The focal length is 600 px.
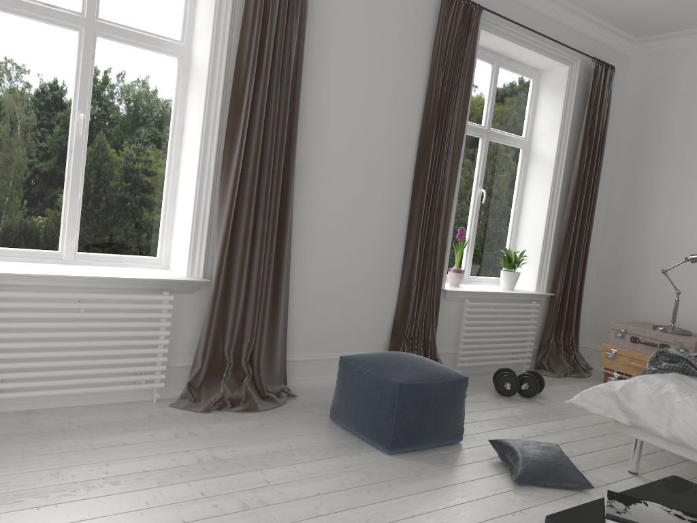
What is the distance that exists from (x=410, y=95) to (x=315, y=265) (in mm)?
1339

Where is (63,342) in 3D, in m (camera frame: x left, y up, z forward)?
(1.37, -0.39, 2.91)

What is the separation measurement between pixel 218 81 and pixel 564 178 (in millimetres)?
3230

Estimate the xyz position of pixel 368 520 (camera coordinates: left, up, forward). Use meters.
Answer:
(-0.08, -0.98, 2.28)

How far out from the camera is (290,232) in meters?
3.63

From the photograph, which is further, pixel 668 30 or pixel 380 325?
pixel 668 30

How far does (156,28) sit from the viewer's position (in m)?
3.41

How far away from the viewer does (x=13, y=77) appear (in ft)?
9.98

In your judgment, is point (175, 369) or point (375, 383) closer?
point (375, 383)

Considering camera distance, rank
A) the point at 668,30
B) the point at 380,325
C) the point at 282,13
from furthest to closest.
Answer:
the point at 668,30 → the point at 380,325 → the point at 282,13

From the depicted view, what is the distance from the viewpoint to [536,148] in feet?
17.5

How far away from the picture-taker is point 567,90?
5.12 meters

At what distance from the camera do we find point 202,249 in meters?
3.38

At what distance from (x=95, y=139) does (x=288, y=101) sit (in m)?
1.08

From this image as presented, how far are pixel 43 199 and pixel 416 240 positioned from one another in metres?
2.32

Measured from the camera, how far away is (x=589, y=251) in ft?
17.7

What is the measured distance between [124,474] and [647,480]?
250 cm

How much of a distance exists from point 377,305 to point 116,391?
1.78m

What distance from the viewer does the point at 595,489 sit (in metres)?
2.84

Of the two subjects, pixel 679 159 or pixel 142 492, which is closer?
pixel 142 492

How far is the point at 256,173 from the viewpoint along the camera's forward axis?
3.32m

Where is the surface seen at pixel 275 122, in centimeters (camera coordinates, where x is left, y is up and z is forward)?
(41, 77, 336)

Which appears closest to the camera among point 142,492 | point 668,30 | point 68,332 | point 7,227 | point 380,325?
point 142,492
